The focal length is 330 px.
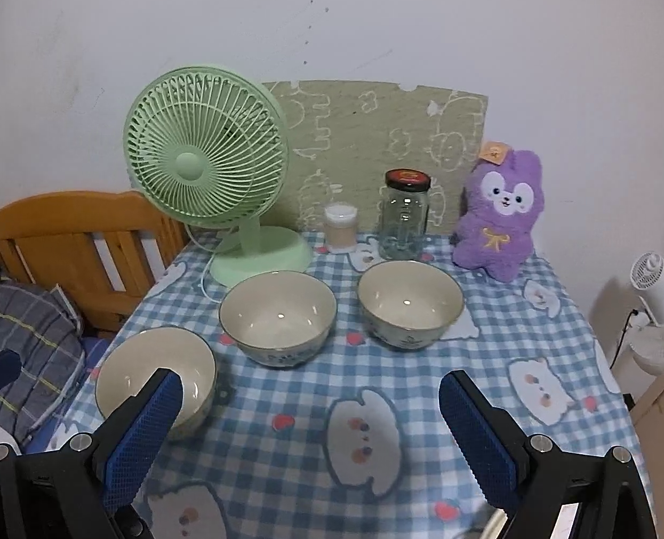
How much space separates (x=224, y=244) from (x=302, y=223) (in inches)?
6.17

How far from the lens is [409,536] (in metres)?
0.20

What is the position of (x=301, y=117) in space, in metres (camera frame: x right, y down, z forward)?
(-0.048, -0.255, 0.508)

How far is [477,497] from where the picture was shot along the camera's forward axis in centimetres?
22.6

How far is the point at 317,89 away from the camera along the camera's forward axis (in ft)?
1.57

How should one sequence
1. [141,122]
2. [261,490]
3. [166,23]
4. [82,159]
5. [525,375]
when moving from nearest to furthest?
[261,490]
[141,122]
[525,375]
[166,23]
[82,159]

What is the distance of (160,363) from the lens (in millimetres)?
304

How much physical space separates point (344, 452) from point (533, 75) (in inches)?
24.41

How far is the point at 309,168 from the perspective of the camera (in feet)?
1.83

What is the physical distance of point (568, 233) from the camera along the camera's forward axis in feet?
1.86

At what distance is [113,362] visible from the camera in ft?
0.88

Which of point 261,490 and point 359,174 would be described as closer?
point 261,490

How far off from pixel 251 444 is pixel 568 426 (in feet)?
1.16

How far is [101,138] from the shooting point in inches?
20.50

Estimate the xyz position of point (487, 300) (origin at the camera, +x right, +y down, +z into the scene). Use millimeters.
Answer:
(234, 45, 454)

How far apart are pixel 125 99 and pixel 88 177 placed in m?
0.21

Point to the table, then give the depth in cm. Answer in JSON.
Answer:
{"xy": [292, 454], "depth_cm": 27.4}

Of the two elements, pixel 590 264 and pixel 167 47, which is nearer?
pixel 167 47
